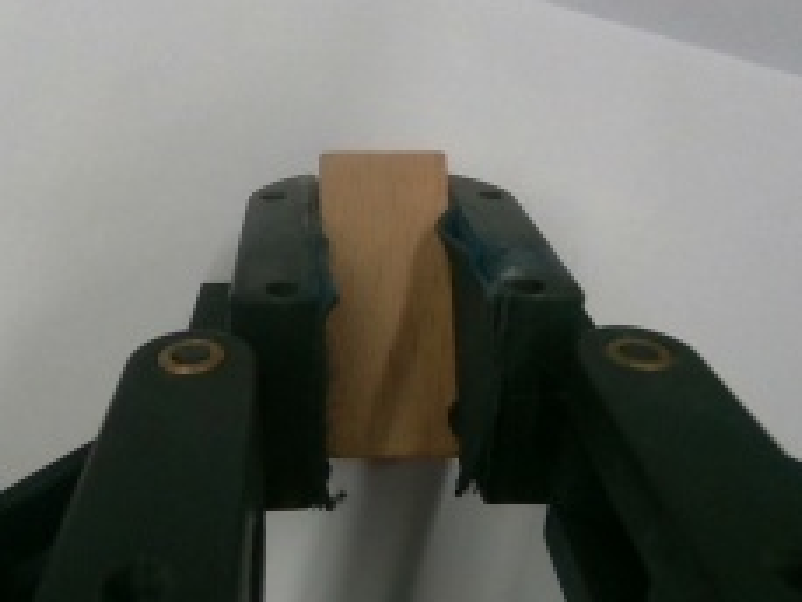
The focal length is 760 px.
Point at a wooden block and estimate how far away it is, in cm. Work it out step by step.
Pixel: (386, 295)
Edges: (383, 150), (393, 455)
Apparent span = √((393 - 383)² + (455 - 150)²) = 305 px
Physical span ≈ 3.9 cm
Depth = focal length · physical span / apparent span = 760 · 3.9 / 305 = 9.7 cm
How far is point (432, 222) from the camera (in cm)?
9.7
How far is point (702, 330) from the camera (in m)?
0.11
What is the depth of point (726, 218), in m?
0.11
